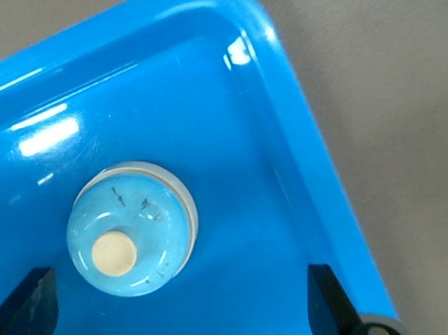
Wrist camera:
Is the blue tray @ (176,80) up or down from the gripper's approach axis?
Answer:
up
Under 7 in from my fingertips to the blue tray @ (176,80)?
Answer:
yes
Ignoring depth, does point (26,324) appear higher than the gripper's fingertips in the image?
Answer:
no
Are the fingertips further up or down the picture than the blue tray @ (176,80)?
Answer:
down
